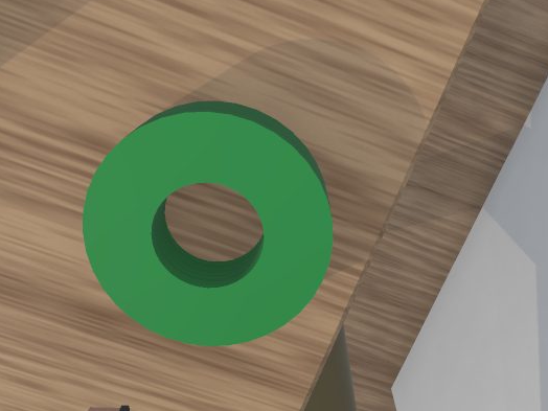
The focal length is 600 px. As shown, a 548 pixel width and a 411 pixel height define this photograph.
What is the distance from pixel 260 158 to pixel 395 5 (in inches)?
2.25

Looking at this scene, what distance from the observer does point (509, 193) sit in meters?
0.894

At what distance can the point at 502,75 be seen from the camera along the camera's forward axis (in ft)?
2.978

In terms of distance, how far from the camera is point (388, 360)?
106.9 centimetres

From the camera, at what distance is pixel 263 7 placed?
170 millimetres

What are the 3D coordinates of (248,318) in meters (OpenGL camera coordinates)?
(-0.008, -0.034, -0.179)

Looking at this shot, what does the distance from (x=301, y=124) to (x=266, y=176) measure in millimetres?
24

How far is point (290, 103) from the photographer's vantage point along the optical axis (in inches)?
7.00

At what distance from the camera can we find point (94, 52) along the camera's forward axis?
175mm

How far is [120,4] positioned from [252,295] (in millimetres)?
91

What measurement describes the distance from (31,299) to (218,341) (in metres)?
0.067

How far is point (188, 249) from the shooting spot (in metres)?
0.193

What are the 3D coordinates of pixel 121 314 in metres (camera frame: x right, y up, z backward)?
(-0.051, -0.036, -0.202)

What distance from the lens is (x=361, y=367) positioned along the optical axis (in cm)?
107.5

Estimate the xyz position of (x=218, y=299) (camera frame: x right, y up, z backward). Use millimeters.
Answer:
(-16, -28, -177)

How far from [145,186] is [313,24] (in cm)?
6.5

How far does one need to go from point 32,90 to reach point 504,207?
82.9 centimetres

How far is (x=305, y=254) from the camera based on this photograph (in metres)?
0.172
